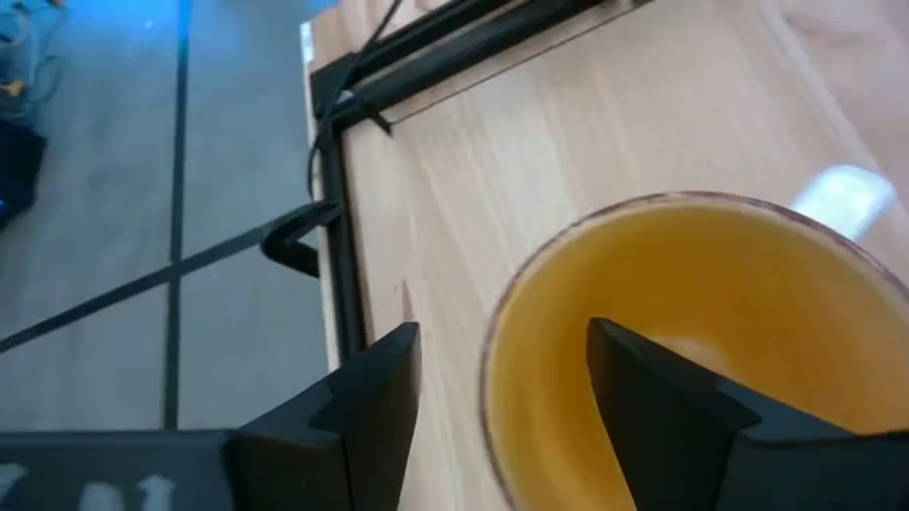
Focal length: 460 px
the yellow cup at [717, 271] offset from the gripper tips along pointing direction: 1.1 cm
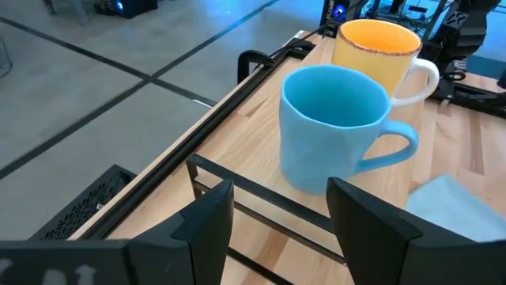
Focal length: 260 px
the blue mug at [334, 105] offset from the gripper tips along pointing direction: 14.7 cm
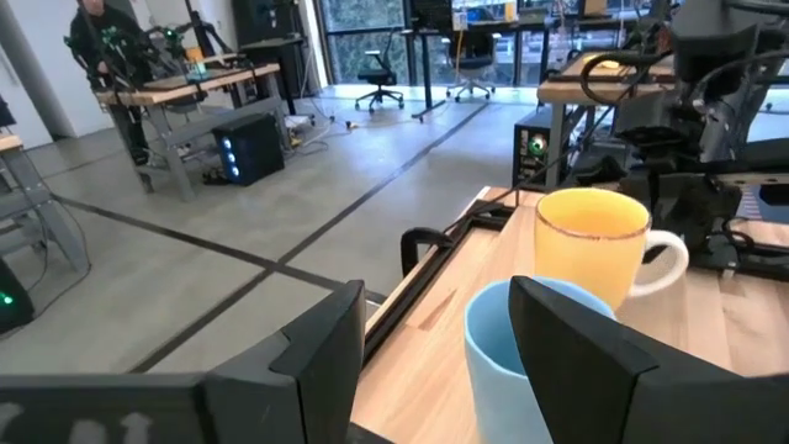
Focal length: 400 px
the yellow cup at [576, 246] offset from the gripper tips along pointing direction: 16.5 cm
